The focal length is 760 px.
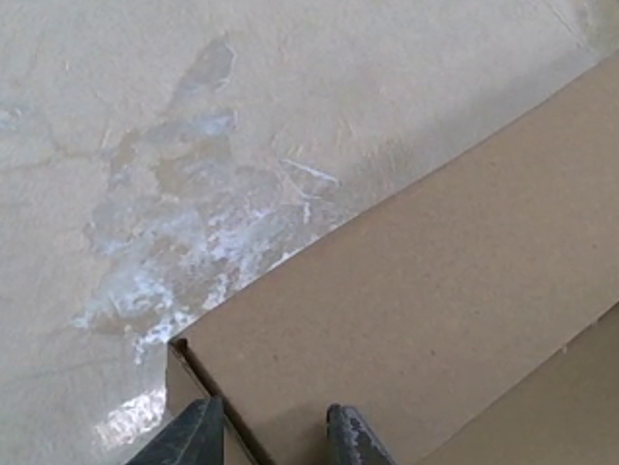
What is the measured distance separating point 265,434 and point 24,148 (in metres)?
0.15

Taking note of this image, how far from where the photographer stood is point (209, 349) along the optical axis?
0.485ft

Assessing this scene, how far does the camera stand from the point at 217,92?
0.27m

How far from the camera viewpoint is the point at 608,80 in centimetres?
18.8

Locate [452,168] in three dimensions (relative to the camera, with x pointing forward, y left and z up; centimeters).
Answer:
(17.1, -3.2, 1.4)

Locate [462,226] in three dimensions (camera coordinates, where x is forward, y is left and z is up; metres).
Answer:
(0.165, -0.033, 0.001)

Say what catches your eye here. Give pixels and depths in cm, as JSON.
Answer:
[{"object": "raised wall", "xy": [518, 251], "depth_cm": 16.5}]

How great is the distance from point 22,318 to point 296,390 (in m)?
0.12

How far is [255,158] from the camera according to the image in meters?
0.27

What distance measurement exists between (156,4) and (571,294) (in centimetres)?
19.0

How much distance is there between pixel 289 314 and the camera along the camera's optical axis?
0.501 feet

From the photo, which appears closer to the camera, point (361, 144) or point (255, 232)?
point (255, 232)

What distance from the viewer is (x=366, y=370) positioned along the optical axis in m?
0.15

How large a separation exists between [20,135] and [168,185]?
5.1 centimetres

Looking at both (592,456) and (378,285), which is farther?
(592,456)

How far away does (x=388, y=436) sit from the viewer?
145mm

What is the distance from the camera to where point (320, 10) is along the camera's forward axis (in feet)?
0.97

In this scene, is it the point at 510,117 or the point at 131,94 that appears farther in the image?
the point at 510,117
